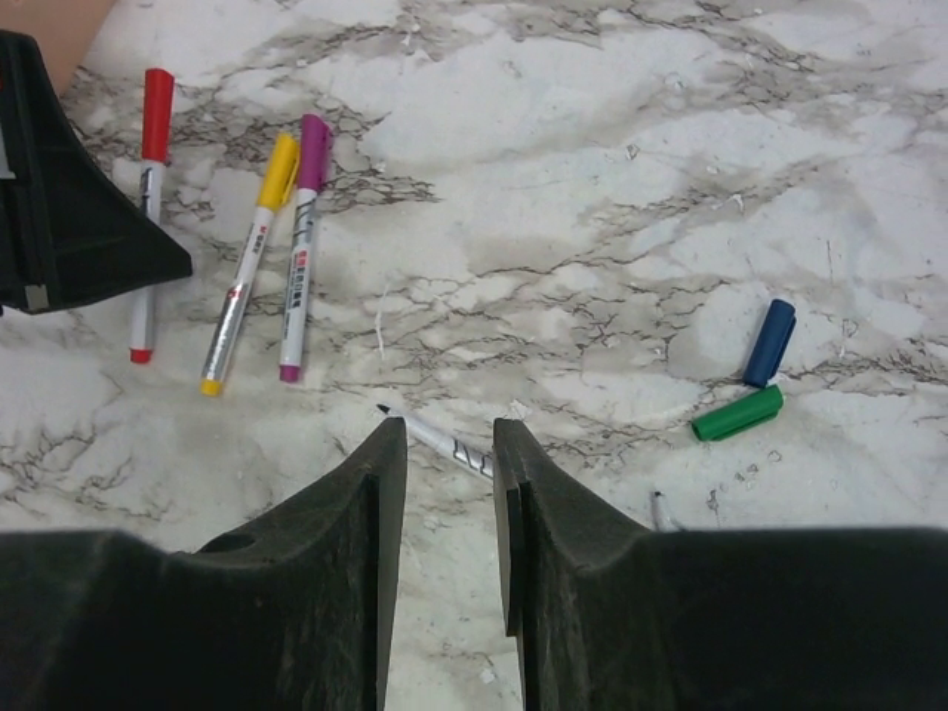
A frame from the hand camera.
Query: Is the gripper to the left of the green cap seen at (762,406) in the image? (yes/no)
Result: Yes
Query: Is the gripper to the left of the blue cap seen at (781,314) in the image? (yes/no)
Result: Yes
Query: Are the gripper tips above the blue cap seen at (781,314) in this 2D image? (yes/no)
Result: No
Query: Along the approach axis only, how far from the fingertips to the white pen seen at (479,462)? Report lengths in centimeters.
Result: About 5.8 cm
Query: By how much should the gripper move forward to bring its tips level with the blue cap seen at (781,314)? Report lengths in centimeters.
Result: About 10.4 cm
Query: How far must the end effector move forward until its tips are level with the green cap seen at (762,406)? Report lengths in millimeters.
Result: About 68 mm
